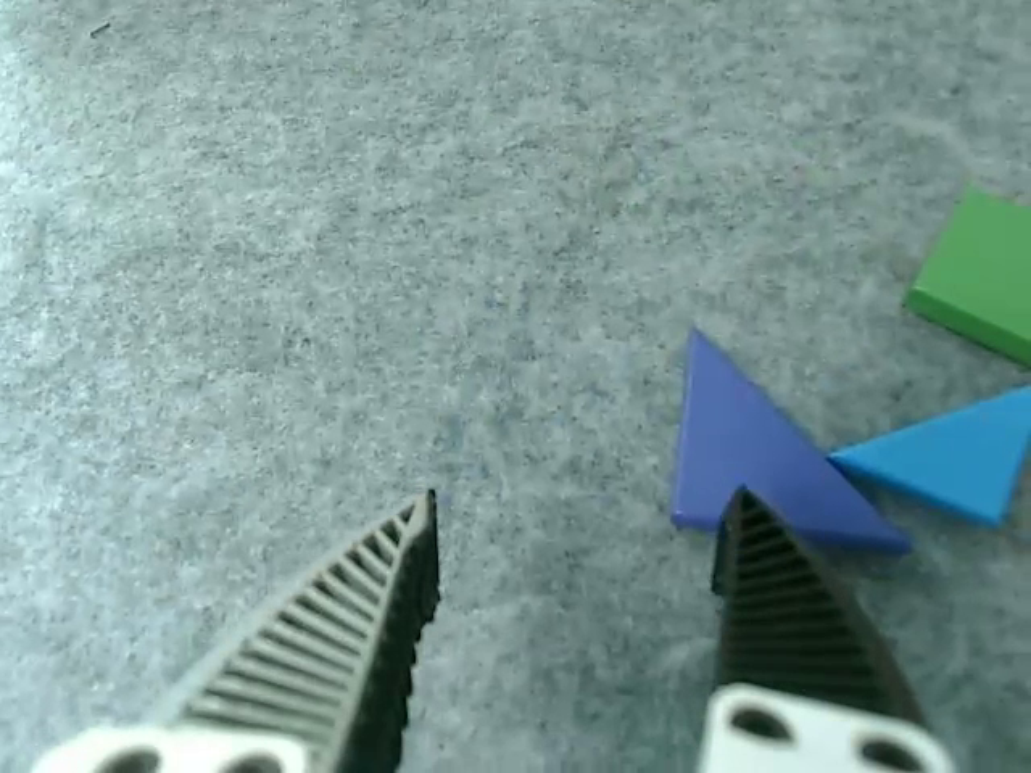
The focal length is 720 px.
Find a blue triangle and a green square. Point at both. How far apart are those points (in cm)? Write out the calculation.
Blue triangle: at (951, 459), depth ~ 13.6 cm
Green square: at (983, 274), depth ~ 14.9 cm
Gap across the image ~ 3.9 cm
Depth gap = 14.9 - 13.6 = 1.3 cm
Total distance = sqrt(gap across the image**2 + depth gap**2) = sqrt(3.9**2 + 1.3**2) = 4.1 cm
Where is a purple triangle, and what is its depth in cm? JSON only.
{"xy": [733, 443], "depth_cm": 14.4}
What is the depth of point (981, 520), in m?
0.134
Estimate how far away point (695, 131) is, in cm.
18.2
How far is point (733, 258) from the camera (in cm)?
16.9
